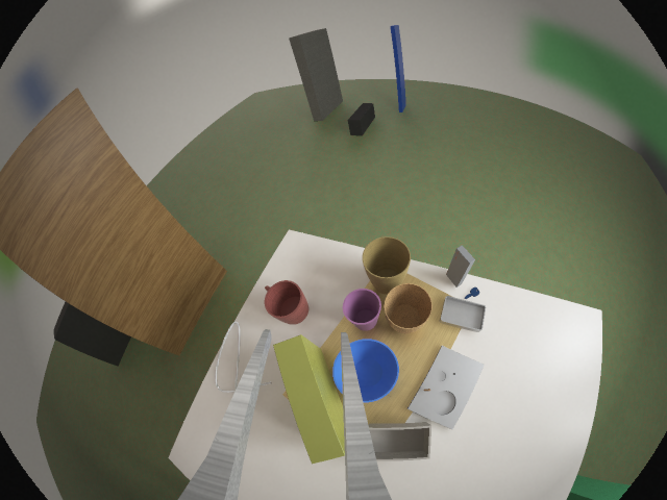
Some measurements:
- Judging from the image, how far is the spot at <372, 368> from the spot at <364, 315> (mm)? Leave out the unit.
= 114
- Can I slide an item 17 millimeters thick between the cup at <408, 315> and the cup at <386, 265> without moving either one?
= No.
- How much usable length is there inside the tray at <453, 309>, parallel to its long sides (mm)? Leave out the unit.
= 90
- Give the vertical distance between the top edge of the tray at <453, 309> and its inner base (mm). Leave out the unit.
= 11
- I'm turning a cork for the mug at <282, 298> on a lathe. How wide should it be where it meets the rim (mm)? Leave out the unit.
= 77
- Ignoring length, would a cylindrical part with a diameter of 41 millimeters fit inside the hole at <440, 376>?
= No.
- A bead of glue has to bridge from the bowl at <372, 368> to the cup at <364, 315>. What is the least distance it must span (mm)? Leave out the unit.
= 23
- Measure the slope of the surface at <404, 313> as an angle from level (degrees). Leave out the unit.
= 0
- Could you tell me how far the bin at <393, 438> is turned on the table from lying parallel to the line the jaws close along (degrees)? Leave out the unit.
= 4
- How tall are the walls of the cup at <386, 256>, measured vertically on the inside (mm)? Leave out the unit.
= 101
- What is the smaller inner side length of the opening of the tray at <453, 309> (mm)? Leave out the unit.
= 53
